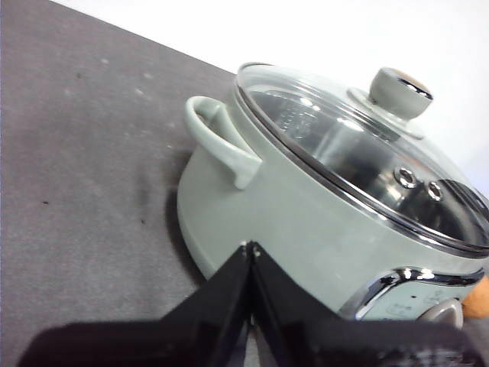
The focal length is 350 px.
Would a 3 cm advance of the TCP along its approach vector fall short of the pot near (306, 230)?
yes
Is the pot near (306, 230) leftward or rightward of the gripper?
right
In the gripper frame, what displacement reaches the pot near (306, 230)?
3.2 cm right, 2.2 cm down, 6.1 cm forward
